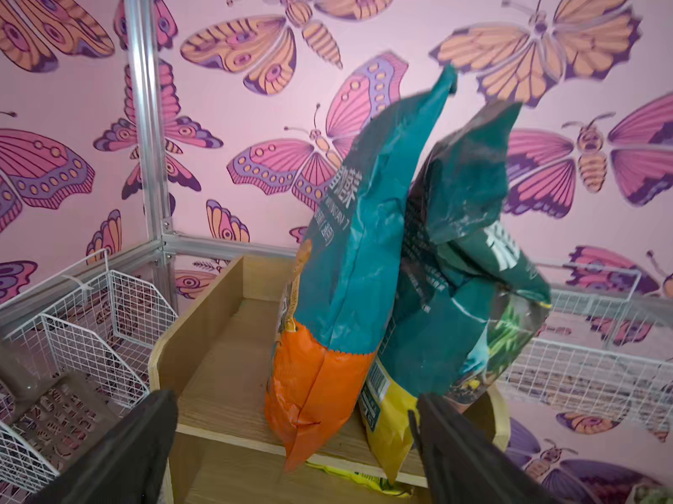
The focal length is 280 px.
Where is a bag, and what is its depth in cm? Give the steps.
Location: (336, 308)
Opposite edges: (291, 469), (393, 104)
Span in pixels = √((393 − 291)² + (469 − 104)²) = 379 px
Actual span ≈ 29.6 cm
Depth = focal length × actual span / span in pixels = 280 × 29.6 / 379 = 21.9 cm
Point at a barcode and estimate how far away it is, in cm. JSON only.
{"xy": [378, 376], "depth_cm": 26.0}
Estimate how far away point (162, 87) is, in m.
0.512
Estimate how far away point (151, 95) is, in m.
0.504
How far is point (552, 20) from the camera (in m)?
0.375
